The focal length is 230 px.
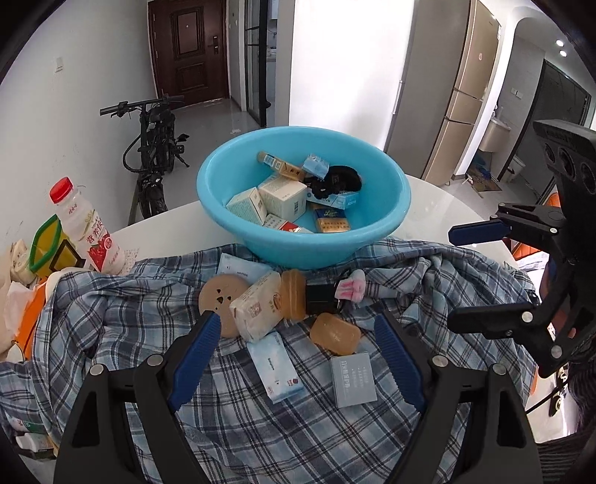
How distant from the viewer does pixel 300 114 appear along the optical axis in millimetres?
1370

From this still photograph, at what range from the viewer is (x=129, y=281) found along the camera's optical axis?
0.797 feet

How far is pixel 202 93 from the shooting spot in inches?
113.98

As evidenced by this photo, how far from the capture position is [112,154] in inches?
42.35

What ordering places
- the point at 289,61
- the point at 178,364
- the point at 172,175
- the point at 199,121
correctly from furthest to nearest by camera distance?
the point at 199,121 > the point at 172,175 > the point at 289,61 > the point at 178,364

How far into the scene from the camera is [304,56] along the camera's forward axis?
40.09 inches

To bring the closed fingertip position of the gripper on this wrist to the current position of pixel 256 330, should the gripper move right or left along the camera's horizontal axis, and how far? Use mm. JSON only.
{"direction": "left", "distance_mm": 45}

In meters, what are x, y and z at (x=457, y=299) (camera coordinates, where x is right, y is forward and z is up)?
(0.251, 0.290, -0.075)

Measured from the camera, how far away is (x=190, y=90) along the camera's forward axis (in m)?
2.758

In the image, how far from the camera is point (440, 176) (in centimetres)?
165.9

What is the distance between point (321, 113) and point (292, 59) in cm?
47.9

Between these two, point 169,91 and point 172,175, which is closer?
point 172,175

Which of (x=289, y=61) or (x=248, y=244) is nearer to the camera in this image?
(x=248, y=244)

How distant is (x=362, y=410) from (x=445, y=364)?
0.215 metres

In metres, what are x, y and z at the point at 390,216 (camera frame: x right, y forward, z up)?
(0.105, 0.243, 0.040)

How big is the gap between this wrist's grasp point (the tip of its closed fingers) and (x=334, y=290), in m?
0.150

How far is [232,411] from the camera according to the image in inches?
8.03

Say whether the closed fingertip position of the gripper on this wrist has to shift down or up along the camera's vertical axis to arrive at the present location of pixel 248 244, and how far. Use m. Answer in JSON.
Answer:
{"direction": "up", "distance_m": 0.045}

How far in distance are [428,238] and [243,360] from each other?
39.2 cm

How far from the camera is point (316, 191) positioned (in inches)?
13.74

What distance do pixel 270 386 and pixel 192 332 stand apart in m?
0.173

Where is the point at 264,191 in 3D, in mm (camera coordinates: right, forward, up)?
(-54, 355, 97)

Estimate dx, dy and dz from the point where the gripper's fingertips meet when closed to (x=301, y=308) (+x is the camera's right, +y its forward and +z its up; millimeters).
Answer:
(5, 144, -35)

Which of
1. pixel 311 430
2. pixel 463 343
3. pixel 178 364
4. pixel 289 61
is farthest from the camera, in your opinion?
pixel 289 61

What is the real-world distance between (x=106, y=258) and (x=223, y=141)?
2213mm

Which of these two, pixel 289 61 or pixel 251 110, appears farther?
pixel 251 110

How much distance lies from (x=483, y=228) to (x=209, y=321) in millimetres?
211
